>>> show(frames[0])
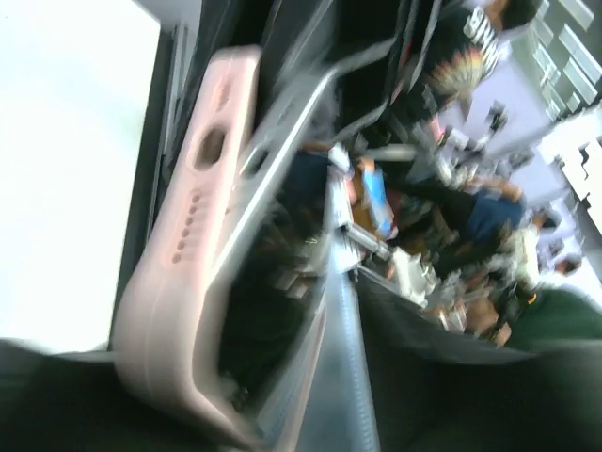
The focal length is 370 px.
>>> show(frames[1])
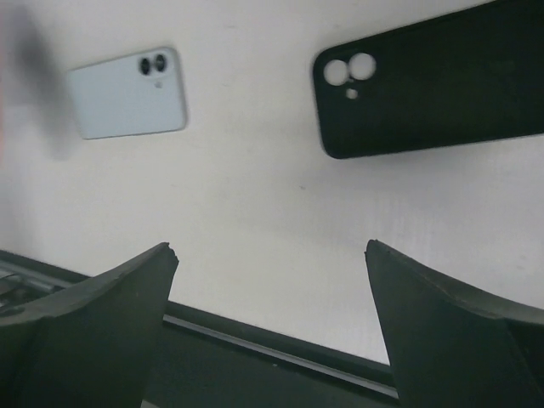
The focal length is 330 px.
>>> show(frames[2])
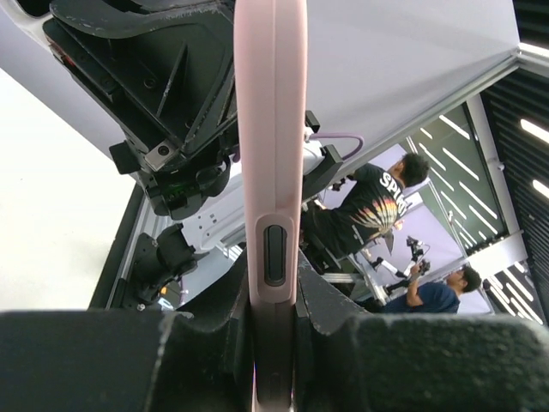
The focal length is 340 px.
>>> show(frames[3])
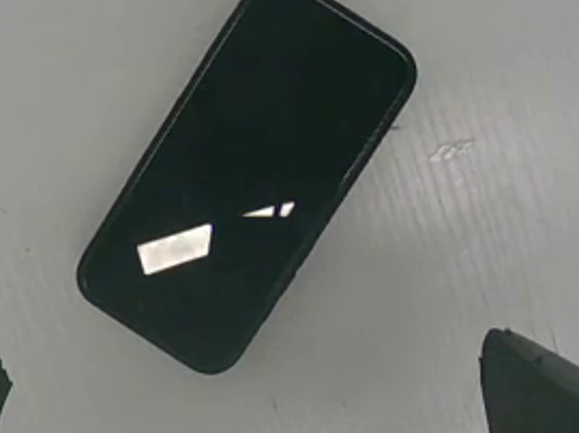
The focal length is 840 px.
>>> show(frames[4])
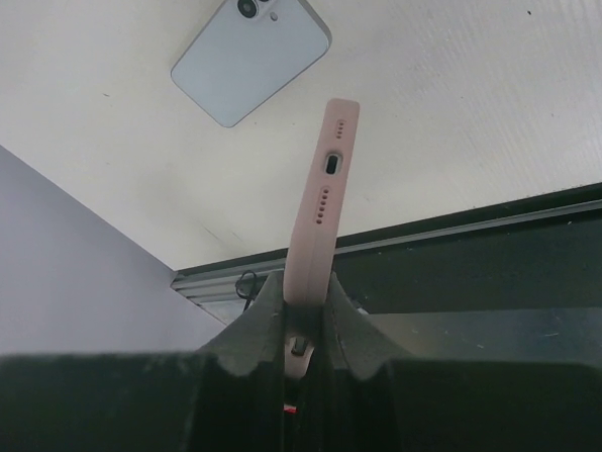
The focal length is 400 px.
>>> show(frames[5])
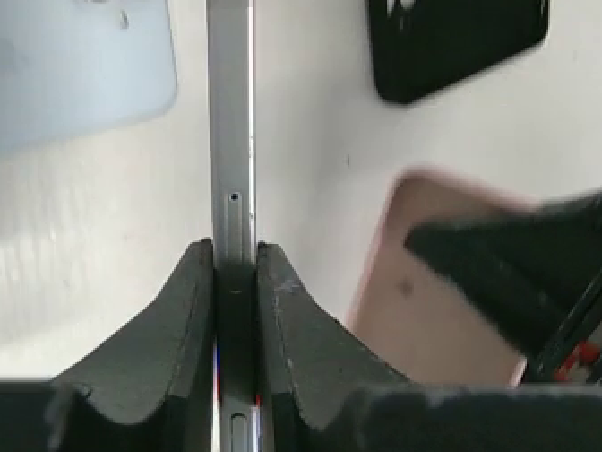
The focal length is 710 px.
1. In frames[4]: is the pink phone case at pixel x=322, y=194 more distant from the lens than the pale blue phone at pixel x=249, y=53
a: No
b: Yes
a: No
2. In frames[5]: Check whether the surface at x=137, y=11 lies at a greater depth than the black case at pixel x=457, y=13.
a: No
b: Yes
a: No
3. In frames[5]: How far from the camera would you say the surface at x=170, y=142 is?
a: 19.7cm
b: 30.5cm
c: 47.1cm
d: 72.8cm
b: 30.5cm
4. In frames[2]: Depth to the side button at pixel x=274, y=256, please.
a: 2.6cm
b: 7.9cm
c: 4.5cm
b: 7.9cm
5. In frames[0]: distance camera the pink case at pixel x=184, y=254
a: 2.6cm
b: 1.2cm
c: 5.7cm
c: 5.7cm
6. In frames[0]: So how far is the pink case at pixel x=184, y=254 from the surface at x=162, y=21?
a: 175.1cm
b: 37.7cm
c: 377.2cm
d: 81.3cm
d: 81.3cm
